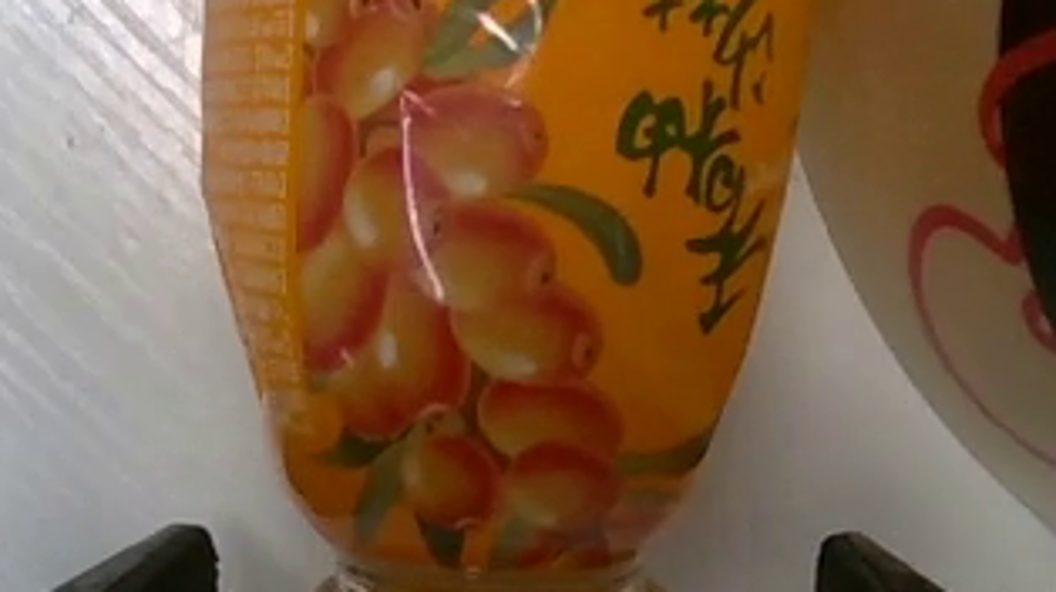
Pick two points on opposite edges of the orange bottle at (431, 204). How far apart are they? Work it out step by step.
Physical size ≈ 5.3 cm
Edges: (211, 201), (779, 211)
Apparent size = √((779 − 211)² + (211 − 201)²) = 568 px
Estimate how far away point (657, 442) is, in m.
0.121
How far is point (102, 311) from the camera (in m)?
0.163
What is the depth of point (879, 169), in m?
0.149
